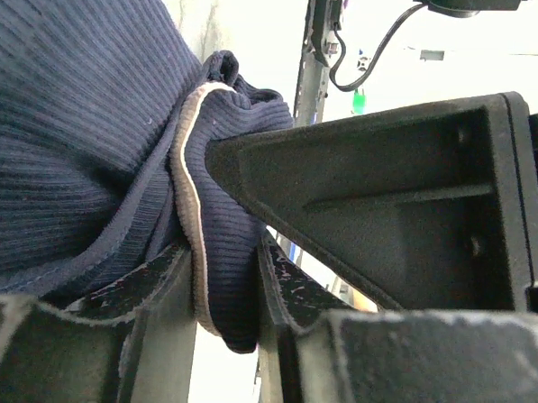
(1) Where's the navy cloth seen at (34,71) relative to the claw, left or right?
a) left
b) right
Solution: a)
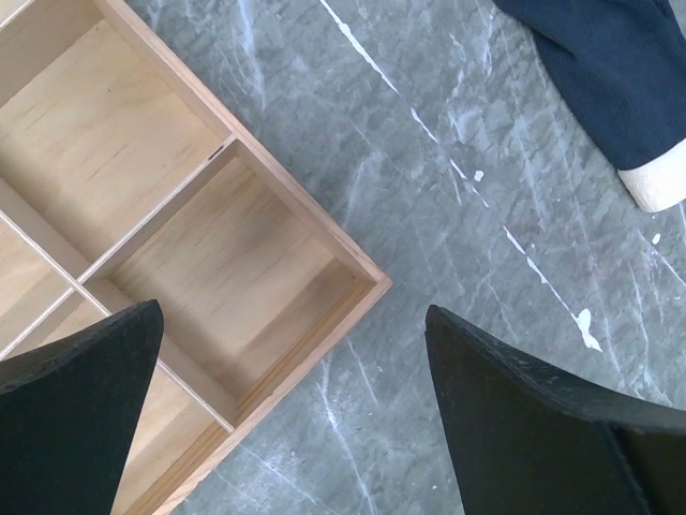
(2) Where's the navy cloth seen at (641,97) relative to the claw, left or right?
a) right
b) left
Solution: a)
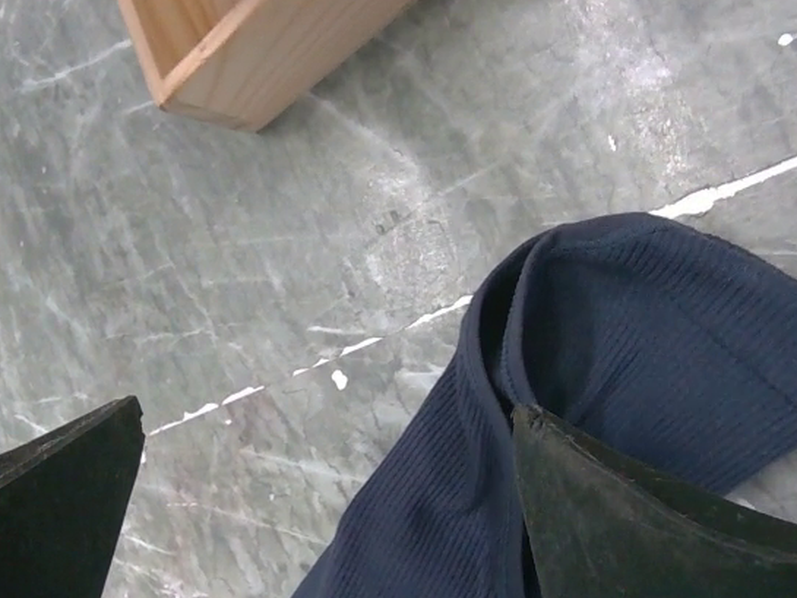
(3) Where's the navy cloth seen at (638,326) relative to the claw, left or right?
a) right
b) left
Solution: a)
